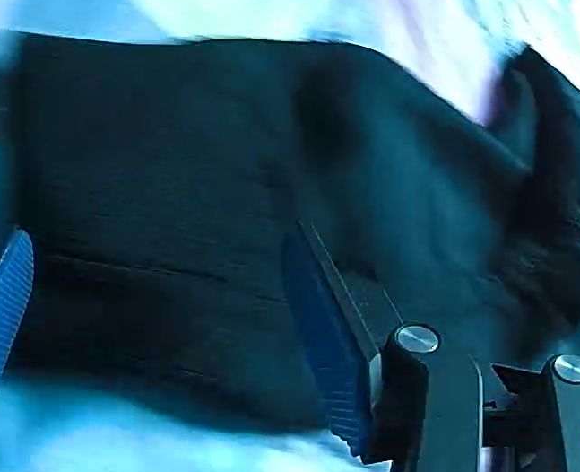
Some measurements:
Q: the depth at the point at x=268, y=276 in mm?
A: Estimated at 157 millimeters.
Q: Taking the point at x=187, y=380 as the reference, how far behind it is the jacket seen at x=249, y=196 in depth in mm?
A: The gap is 26 millimeters.
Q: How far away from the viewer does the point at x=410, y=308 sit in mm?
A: Its depth is about 204 millimeters.
